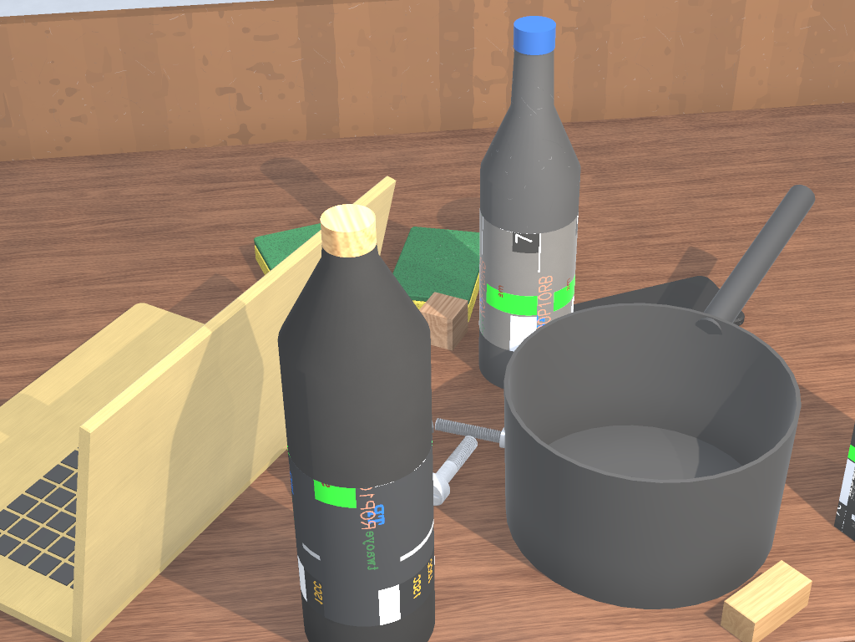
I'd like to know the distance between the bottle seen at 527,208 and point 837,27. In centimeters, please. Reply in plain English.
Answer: Roughly 63.3 cm in a straight line.
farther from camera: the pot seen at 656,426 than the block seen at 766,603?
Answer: Yes
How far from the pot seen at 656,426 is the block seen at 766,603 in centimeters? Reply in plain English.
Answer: I get 21.1 cm.
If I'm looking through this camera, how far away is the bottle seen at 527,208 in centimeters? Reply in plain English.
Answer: Maybe 104.9 cm.
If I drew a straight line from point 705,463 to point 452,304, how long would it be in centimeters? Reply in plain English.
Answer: They're about 25.9 cm apart.
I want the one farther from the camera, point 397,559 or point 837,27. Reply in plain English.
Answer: Point 837,27, I'd say.
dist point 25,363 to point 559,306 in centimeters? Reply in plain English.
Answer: 45.1 cm
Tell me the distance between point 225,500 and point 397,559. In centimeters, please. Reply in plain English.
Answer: Straight line: 20.9 cm.
